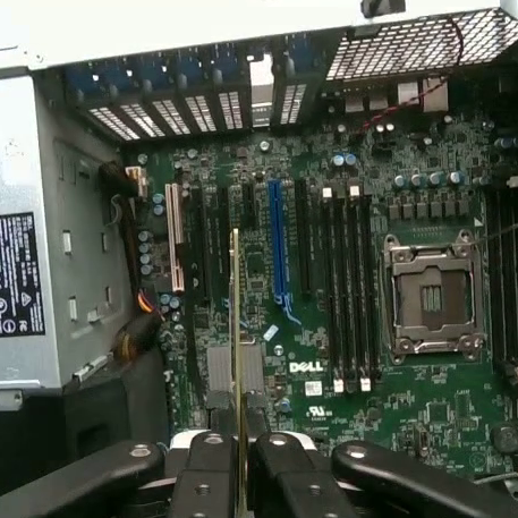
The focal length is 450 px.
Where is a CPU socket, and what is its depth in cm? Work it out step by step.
Position in the image: (435, 305)
Endpoints: (432, 246), (437, 353)
Size in pixels = sqrt((437 - 432)**2 + (353 - 246)**2) = 107 px
Actual size ~ 8.3 cm
Distance from the camera = focal length * actual size / size in pixels = 450 * 8.3 / 107 = 34.9 cm
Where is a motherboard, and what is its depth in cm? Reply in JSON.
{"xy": [396, 232], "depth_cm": 34.9}
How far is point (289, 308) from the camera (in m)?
0.35
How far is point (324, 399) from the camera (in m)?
0.36
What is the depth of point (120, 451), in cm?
9.9
